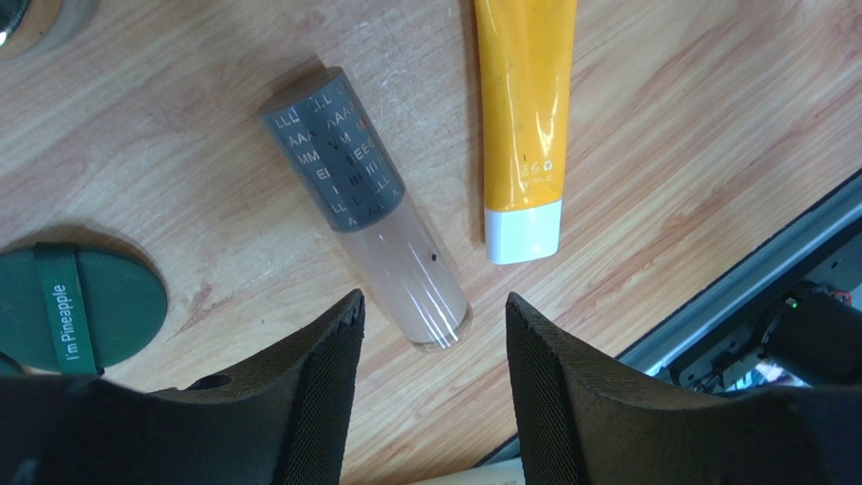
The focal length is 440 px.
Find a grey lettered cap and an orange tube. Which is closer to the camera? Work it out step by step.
Grey lettered cap: pixel (364, 203), depth ≈ 14.3 cm
Orange tube: pixel (521, 120), depth ≈ 16.5 cm
Depths: 14.3 < 16.5
Closer to the camera: grey lettered cap
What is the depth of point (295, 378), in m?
0.079
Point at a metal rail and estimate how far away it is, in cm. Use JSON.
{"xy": [749, 272], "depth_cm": 30.9}
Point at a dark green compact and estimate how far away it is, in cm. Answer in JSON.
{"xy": [81, 308], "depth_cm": 14.3}
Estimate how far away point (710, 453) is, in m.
0.043
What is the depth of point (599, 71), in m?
0.188
